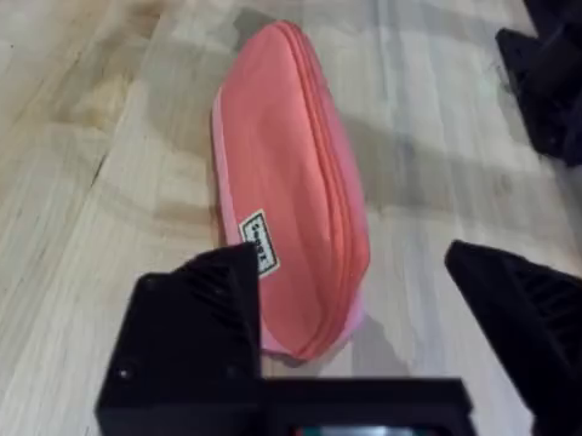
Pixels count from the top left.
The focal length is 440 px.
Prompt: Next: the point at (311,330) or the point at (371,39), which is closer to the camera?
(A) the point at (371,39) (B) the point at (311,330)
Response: B

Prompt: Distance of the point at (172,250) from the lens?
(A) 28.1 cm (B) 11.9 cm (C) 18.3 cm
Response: A

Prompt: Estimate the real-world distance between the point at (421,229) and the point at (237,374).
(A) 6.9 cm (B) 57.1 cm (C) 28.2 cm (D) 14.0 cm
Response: C

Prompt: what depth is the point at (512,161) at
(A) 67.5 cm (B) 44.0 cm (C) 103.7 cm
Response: B

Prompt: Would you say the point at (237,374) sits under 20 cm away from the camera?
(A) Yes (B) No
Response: A

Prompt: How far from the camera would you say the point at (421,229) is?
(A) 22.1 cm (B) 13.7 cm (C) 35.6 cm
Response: C

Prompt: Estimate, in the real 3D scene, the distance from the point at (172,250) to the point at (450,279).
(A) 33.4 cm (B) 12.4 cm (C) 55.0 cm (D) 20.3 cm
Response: D

